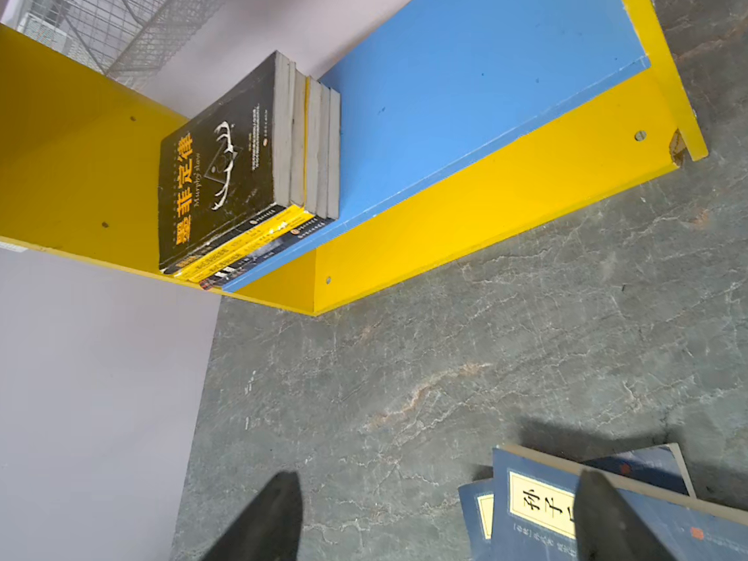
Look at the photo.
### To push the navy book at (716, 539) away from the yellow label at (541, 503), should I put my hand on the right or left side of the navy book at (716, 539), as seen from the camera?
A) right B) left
B) left

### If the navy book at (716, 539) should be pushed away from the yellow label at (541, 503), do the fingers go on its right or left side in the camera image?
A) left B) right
A) left

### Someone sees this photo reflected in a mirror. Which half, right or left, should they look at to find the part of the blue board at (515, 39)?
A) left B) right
A) left

